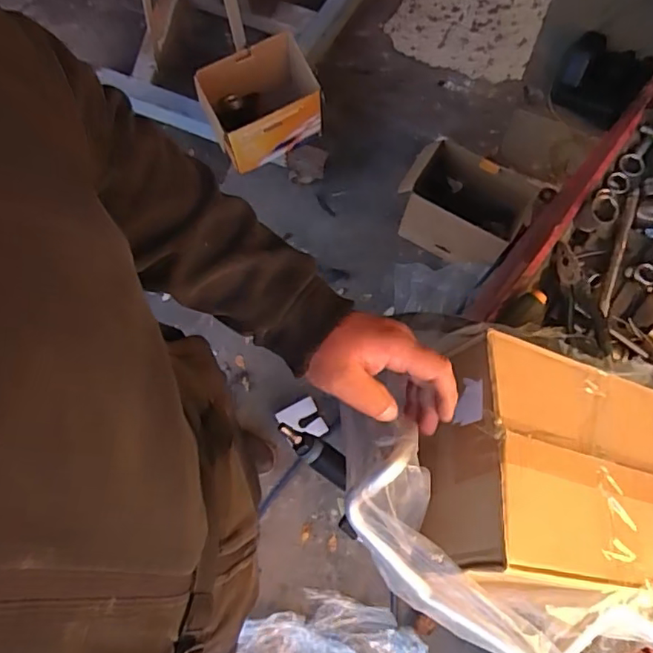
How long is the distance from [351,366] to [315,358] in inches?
1.19

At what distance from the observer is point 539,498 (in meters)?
0.465

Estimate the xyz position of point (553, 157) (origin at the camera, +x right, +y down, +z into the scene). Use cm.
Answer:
(66.1, -49.2, 162.0)

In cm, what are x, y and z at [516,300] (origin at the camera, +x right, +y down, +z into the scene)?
(25.1, -3.4, 73.6)

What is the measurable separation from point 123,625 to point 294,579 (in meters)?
1.195

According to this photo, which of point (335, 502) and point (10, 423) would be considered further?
point (335, 502)

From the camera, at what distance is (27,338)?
0.233 m

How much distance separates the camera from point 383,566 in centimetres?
49.7

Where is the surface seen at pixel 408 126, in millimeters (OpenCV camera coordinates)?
(249, -608, 1689)

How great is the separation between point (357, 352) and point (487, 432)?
0.442 ft

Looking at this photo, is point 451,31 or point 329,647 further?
point 451,31

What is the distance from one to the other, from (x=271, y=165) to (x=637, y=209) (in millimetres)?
1026

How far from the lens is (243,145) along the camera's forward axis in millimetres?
1343

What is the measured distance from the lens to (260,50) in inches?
53.22

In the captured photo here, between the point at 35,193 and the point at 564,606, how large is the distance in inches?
19.67

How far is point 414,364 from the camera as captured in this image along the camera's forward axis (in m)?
0.463

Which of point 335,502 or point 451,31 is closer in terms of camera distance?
point 335,502

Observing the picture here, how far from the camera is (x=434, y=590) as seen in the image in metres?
0.481

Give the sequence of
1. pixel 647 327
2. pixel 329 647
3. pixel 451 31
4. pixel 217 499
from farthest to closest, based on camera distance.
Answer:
pixel 451 31
pixel 329 647
pixel 647 327
pixel 217 499

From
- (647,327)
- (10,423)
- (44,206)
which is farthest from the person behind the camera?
(647,327)

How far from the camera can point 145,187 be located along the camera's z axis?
430mm

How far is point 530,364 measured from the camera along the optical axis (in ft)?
1.748

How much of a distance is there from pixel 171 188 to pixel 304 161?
1.110 m
